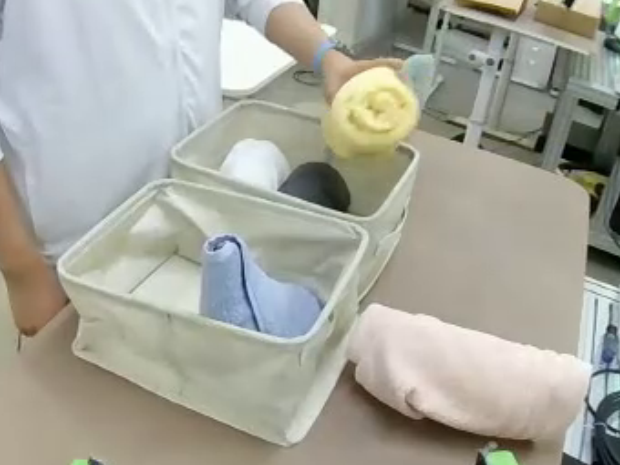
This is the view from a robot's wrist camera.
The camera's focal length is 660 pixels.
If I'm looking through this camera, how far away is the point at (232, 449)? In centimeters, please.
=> roughly 62.3 centimeters
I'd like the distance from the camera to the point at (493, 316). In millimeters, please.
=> roughly 840 millimeters
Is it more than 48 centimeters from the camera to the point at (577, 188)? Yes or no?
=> yes
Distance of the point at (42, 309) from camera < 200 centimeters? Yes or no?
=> yes
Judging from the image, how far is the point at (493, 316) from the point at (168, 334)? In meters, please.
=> roughly 0.441 meters
